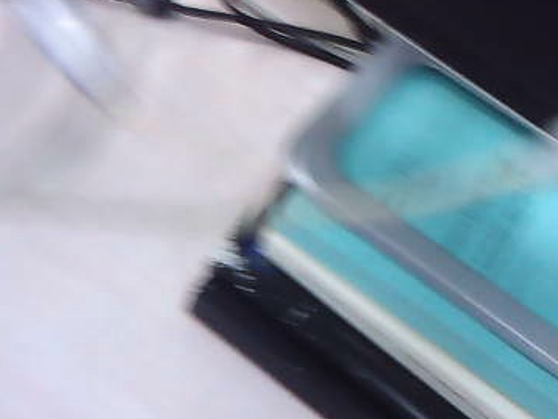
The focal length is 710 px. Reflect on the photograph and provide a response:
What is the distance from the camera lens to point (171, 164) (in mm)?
483

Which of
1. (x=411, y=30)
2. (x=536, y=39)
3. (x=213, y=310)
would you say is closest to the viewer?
(x=536, y=39)

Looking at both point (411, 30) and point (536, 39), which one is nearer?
point (536, 39)

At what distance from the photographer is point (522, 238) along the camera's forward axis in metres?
0.375

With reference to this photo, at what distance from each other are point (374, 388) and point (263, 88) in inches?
9.76

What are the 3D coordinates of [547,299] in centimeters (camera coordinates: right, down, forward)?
(14.1, 4.7, 35.7)

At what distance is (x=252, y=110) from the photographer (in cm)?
51.9

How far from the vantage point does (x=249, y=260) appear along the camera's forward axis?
1.308 ft

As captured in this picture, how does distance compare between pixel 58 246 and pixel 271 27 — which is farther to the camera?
pixel 271 27

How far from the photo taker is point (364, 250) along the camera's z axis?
0.359 metres

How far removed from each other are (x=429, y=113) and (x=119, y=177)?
0.200 metres

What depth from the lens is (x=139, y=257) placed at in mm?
444

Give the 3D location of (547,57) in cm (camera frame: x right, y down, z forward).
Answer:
(10.8, -6.2, 28.2)

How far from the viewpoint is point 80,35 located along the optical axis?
0.526 meters

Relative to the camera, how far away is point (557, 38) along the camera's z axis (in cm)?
27.4

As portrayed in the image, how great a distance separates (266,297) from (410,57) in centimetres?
16.7

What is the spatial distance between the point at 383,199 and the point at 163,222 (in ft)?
0.505

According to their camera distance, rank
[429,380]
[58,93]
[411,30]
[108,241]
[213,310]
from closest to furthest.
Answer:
1. [411,30]
2. [429,380]
3. [213,310]
4. [108,241]
5. [58,93]

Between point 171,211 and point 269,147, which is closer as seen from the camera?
point 171,211

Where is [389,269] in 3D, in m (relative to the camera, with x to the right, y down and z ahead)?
(0.056, 0.030, 0.356)

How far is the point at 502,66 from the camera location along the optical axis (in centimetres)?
29.8

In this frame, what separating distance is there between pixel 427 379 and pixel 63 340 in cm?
20.3

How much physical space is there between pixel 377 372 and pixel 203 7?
0.320 metres
